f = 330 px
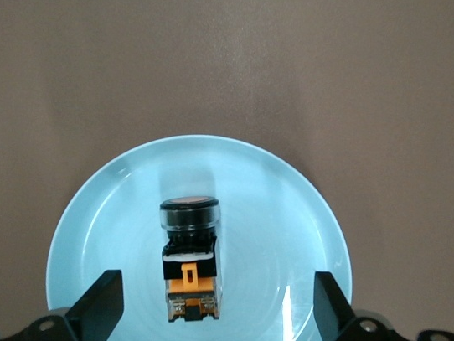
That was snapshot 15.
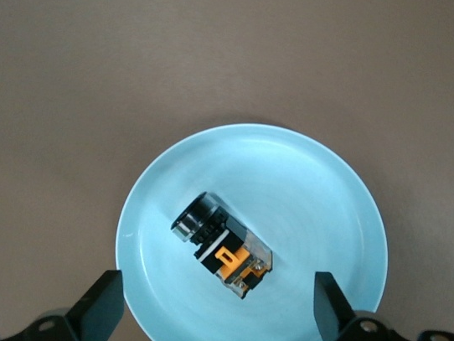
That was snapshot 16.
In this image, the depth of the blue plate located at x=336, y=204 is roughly 0.224 m.
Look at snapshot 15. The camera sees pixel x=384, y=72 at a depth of 0.203 m.
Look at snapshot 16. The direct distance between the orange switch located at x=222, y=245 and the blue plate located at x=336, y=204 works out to 0.084 m.
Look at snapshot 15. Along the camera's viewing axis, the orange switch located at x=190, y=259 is 0.179 m out.
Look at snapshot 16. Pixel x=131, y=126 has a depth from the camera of 0.241 m.
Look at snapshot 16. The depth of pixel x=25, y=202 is 0.258 m.
